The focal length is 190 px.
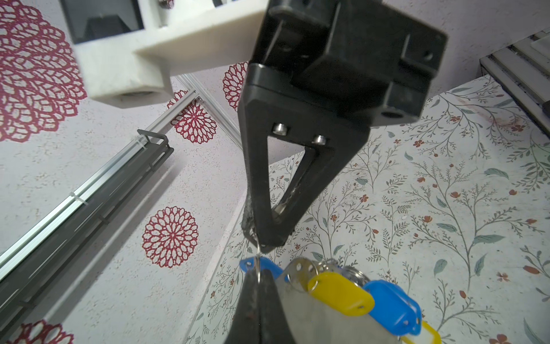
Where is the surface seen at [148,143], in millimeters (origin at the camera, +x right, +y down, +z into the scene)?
(-334, -75, 584)

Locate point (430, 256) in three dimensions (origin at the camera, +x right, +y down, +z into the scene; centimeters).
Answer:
(25.5, 11.9, 28.4)

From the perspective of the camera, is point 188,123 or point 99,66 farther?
point 188,123

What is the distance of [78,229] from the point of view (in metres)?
0.397

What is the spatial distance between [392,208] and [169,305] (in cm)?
61.6

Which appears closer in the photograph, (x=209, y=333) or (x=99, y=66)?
(x=99, y=66)

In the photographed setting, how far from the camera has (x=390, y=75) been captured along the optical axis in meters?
0.065

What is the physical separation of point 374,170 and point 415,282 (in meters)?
0.237

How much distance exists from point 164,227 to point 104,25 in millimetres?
605

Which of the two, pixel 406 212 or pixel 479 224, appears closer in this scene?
pixel 479 224

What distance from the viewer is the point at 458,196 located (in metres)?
0.308

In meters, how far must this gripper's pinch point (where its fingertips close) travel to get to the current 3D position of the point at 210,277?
0.620

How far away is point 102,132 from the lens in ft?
1.768

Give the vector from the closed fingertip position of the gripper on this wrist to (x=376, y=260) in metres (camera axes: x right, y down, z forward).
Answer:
(0.202, 0.094, 0.234)

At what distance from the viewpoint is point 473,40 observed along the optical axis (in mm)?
439

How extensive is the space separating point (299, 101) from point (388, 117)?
3.7 cm

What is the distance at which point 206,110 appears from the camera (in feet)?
2.663

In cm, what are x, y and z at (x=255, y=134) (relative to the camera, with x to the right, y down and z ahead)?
(-0.1, -1.6, 9.1)

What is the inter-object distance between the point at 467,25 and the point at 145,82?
0.669 metres

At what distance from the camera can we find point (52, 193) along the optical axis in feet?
1.453

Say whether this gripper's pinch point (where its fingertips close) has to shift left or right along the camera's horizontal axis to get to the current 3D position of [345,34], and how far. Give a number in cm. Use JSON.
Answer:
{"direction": "right", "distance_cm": 2.8}

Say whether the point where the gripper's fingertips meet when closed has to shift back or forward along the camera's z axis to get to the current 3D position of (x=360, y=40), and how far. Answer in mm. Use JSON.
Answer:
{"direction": "back", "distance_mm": 33}

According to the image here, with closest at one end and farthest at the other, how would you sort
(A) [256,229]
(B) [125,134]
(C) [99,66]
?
(C) [99,66] < (A) [256,229] < (B) [125,134]

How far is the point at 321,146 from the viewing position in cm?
10.0

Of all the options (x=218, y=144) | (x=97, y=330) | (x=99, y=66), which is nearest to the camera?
(x=99, y=66)

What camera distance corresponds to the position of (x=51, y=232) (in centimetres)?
40.6

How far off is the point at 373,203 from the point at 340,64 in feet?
1.337
